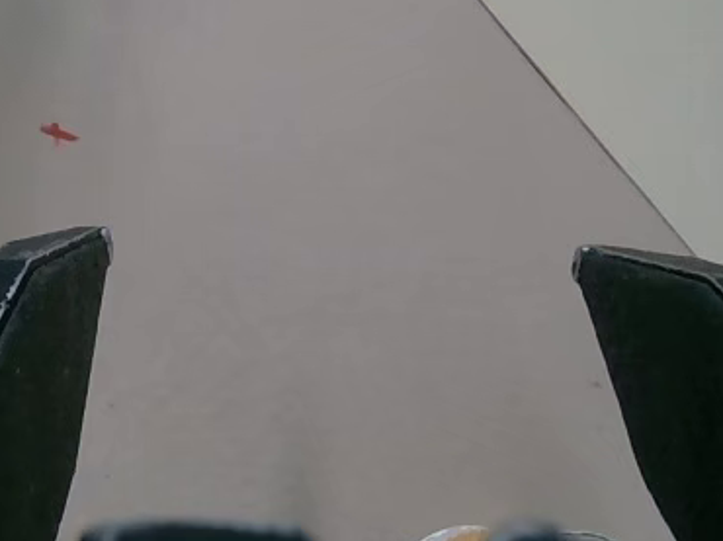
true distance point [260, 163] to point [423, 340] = 10.3 centimetres
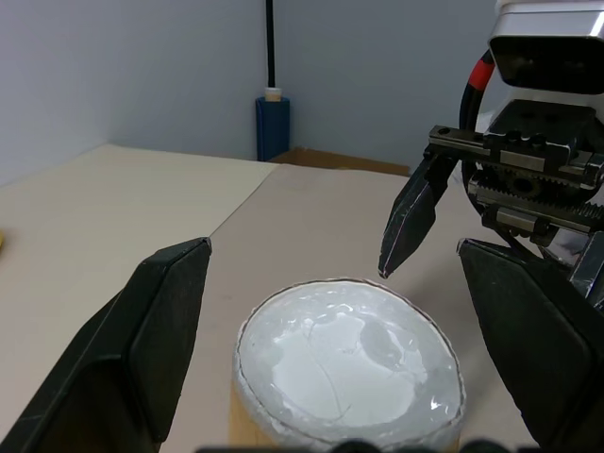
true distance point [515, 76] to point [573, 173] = 5.0 centimetres
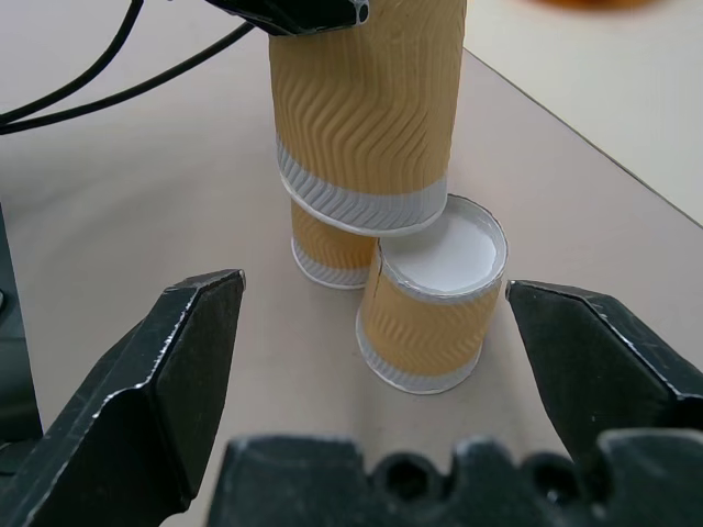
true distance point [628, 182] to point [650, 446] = 33.0 centimetres
